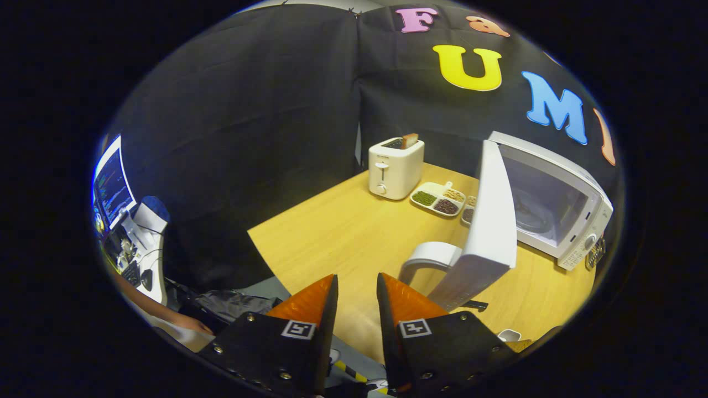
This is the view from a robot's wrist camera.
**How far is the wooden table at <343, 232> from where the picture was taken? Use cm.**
I'd say 42.9 centimeters.

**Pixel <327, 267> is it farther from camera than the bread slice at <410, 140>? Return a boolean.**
false

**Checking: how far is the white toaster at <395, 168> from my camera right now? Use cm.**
That's 47.0 centimeters.

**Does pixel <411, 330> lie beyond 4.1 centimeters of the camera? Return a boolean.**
true

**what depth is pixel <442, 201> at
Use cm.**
Depth: 51.0 centimeters.

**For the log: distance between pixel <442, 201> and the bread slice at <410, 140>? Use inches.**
That's roughly 9.2 inches.

